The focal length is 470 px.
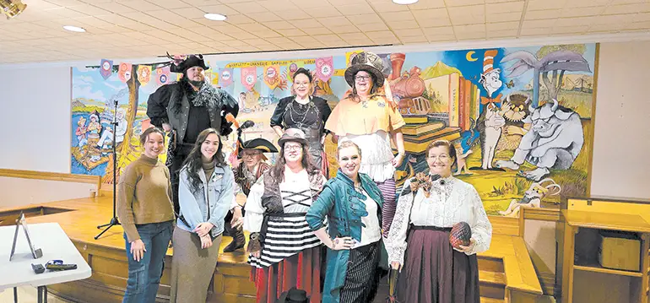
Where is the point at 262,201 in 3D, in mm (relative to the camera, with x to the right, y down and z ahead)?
(-406, 322, 3010)

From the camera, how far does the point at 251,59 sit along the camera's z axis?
6.58 metres

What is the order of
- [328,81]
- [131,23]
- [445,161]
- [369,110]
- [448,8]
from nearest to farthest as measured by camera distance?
[445,161] < [369,110] < [448,8] < [131,23] < [328,81]

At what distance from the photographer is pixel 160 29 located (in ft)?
16.7

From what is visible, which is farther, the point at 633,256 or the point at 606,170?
the point at 606,170

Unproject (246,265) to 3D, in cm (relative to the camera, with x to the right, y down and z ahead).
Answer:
(-65, 94, 384)

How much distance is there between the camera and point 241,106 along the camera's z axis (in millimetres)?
6676

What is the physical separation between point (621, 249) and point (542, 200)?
1362 millimetres

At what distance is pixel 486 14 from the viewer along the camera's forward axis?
13.8 ft

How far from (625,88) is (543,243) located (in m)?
1.85

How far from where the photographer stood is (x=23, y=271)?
235 centimetres

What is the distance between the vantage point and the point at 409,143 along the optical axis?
570cm

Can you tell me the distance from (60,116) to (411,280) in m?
7.42

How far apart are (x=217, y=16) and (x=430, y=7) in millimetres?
1990

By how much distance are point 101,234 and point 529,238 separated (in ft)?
14.9

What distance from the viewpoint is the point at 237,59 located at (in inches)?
262

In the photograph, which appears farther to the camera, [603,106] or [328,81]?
[328,81]

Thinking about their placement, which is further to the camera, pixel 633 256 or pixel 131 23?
pixel 131 23

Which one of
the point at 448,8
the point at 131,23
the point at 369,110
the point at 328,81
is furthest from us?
the point at 328,81

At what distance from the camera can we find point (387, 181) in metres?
3.34

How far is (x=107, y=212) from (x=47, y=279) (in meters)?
4.37

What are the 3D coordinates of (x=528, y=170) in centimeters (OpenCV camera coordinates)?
(229, 21, 524)

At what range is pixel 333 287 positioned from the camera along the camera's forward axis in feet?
9.08
